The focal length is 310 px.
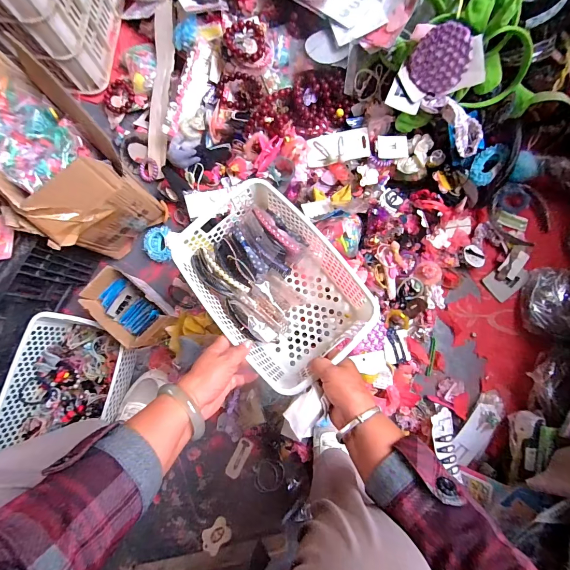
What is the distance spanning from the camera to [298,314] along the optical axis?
54.1cm

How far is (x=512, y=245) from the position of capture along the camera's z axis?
0.669 m

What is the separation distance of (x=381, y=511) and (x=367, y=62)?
0.752 m

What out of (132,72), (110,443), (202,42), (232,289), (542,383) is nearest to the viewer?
(110,443)

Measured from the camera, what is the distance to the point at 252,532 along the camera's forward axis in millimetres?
597

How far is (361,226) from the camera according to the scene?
2.075 feet

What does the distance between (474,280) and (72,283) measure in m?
0.872

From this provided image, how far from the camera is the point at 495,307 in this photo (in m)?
0.668

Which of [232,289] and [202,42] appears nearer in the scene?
[232,289]

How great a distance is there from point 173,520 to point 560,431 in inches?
28.74

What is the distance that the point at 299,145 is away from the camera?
2.098 ft

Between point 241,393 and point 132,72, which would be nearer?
point 241,393

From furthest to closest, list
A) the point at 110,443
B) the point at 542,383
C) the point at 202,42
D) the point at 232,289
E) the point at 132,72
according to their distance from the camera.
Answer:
the point at 132,72
the point at 202,42
the point at 542,383
the point at 232,289
the point at 110,443

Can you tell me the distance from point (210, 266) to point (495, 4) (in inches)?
25.40

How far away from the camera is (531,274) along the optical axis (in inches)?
26.35

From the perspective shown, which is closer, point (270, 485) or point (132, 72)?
point (270, 485)

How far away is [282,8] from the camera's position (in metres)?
0.650

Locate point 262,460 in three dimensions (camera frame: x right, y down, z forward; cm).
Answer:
(-4.4, 35.2, 62.4)

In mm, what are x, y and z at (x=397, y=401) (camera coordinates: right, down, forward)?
(213, 221, 588)

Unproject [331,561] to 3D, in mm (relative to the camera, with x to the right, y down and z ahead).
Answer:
(36, 212, 239)

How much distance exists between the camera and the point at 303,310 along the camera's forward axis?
54.2 cm

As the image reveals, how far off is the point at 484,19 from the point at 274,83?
1.222ft

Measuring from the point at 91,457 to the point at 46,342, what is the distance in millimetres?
460
